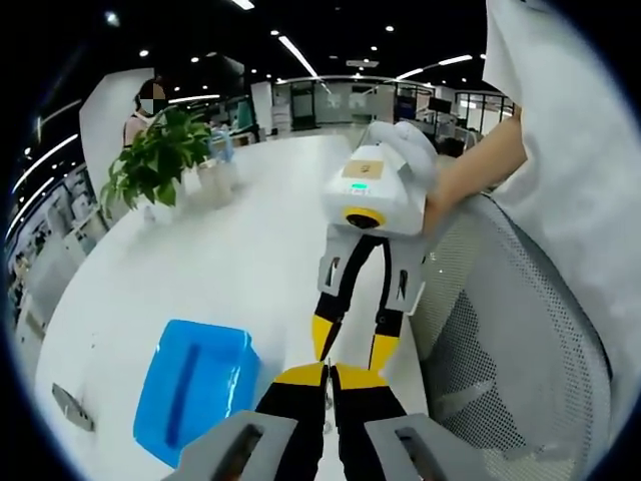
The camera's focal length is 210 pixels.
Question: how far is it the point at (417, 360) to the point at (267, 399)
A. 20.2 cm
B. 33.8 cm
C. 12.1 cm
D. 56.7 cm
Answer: A

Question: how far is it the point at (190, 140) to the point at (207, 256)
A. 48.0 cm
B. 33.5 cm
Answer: B

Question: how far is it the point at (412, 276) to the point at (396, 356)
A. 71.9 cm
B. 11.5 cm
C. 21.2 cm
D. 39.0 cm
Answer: B

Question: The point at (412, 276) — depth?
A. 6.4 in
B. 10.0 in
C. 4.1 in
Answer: A

